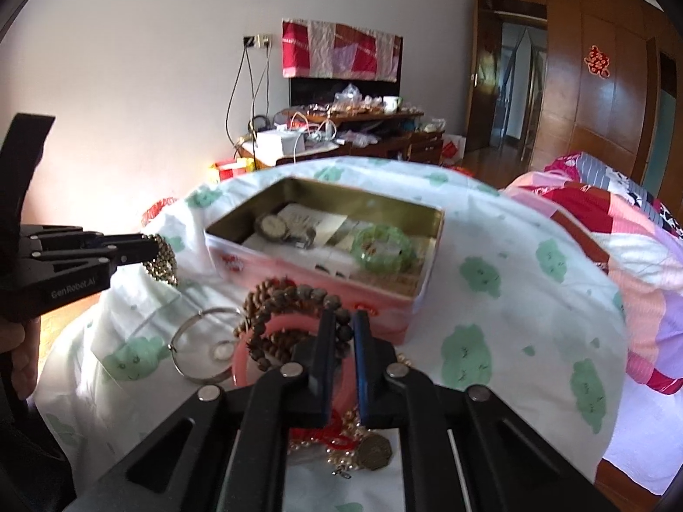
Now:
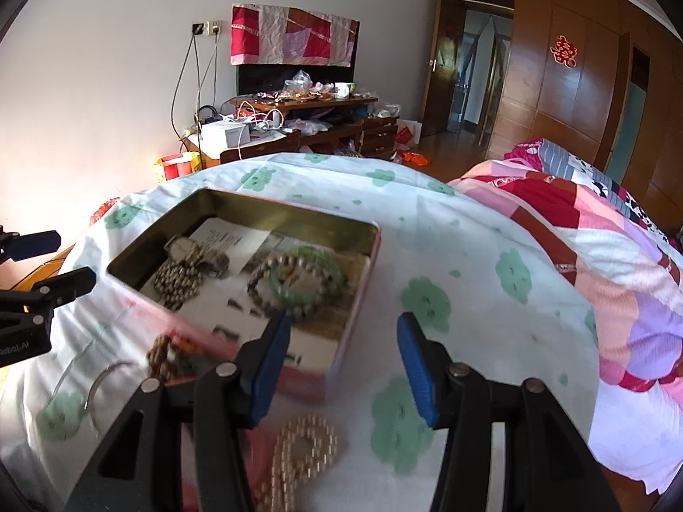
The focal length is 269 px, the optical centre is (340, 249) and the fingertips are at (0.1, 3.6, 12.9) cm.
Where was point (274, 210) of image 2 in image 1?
[352, 198]
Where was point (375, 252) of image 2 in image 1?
[440, 232]
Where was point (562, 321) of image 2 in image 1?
[593, 298]
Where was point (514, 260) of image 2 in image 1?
[551, 248]
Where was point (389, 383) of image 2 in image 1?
[454, 331]
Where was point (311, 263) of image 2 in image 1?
[385, 240]
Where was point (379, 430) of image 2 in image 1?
[447, 366]
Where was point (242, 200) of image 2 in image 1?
[324, 188]
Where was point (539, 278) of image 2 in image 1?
[573, 263]
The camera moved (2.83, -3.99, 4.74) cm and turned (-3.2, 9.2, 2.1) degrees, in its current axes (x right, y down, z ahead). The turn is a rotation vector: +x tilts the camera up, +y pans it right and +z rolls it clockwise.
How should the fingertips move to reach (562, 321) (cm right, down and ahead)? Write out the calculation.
Match in image 1: (593, 298)
Lens distortion: too large to triangulate
Depth ≈ 19.4 cm
Right of the camera ≈ 22.2 cm
Down from the camera ≈ 7.2 cm
From the fingertips = (right, down, depth) - fingertips = (22.2, 7.2, 19.4) - (0.1, 3.6, 12.9) = (22.1, 3.6, 6.5) cm
If I closed now, would that point be between the fingertips? no
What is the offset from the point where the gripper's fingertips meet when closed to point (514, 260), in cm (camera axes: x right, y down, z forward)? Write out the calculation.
Match in image 1: (551, 248)
Lens distortion: too large to triangulate
Depth ≈ 26.5 cm
Right of the camera ≈ 20.2 cm
Down from the camera ≈ 1.2 cm
From the fingertips = (right, down, depth) - fingertips = (20.2, 1.2, 26.5) - (0.1, 3.6, 12.9) = (20.1, -2.4, 13.6) cm
If I closed now, would that point be between the fingertips? no
